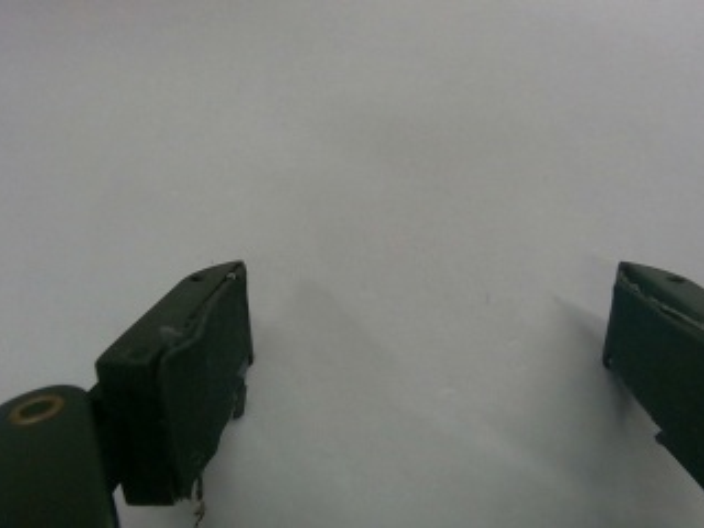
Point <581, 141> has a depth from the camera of 5.2 in.
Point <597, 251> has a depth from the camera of 4.5 in.
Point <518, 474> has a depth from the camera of 3.7 in.
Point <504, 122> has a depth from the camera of 5.4 in.
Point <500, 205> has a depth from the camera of 4.8 in.
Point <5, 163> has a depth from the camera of 5.5 in.
